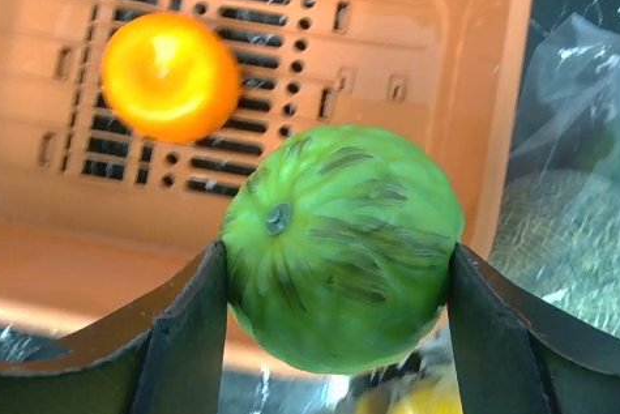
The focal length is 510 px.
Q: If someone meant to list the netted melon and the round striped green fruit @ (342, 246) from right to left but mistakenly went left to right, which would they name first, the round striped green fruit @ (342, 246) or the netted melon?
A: the round striped green fruit
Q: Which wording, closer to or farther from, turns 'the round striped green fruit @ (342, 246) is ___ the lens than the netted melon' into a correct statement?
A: closer to
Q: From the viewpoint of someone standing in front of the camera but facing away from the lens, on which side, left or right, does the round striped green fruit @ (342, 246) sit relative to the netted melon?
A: left
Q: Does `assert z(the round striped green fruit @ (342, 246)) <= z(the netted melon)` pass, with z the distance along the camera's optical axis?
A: yes
